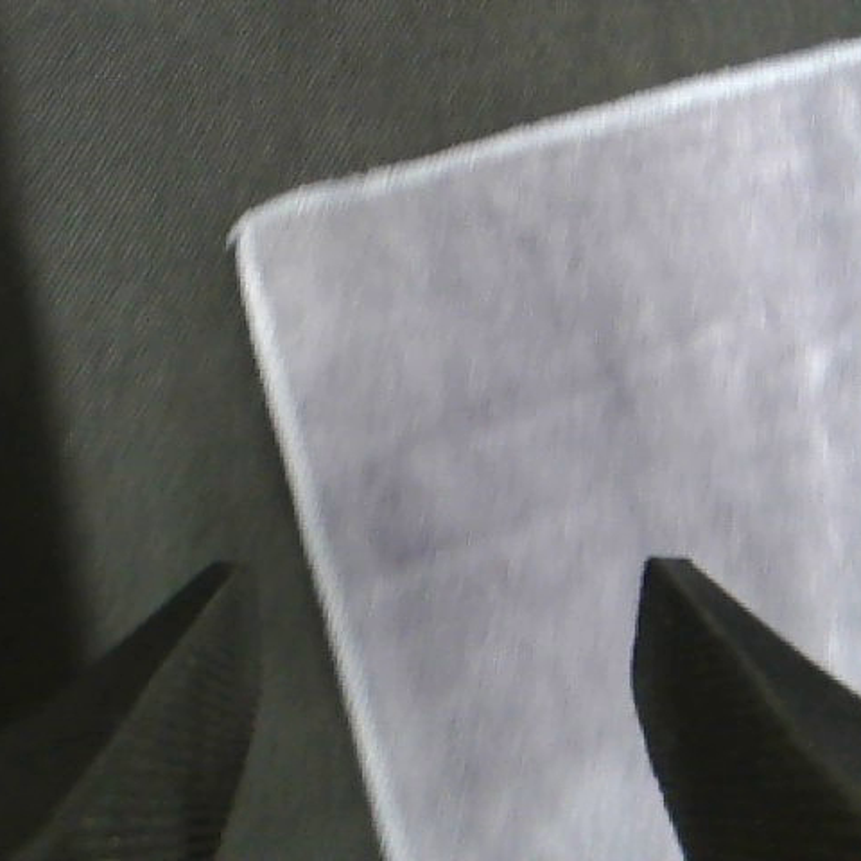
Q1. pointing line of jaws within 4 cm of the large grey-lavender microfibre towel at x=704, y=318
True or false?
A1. false

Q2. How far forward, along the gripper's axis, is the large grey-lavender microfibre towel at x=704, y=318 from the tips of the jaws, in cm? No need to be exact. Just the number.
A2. 15

